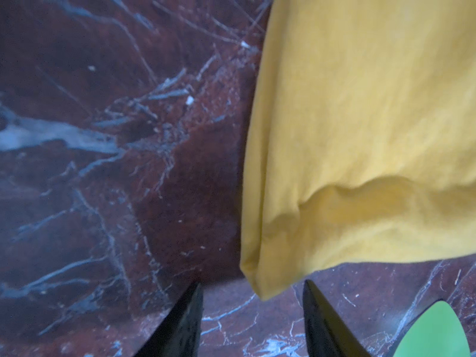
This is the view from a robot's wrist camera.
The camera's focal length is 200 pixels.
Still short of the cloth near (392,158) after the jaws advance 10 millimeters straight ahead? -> Yes.
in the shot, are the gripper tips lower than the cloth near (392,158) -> Yes.
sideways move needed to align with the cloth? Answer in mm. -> right by 64
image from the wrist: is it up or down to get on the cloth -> up
